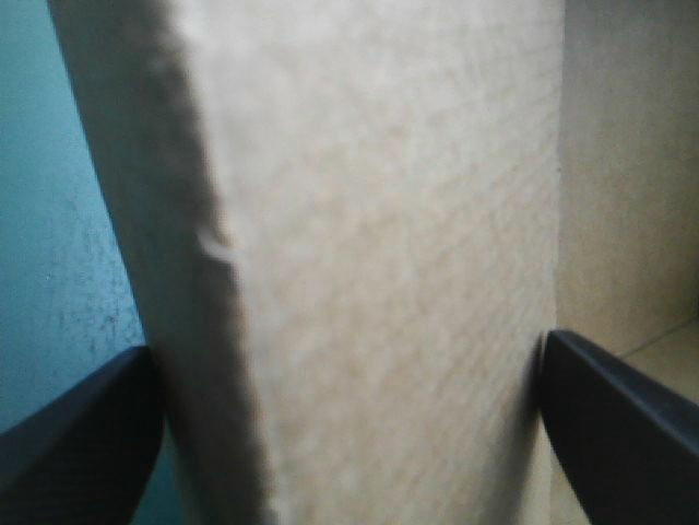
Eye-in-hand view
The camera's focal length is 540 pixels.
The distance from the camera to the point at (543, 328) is 12.4 cm.
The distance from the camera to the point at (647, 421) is 8.2 cm.
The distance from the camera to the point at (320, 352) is 6.9 cm.
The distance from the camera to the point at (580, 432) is 10.3 cm.
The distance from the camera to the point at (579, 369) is 10.1 cm.
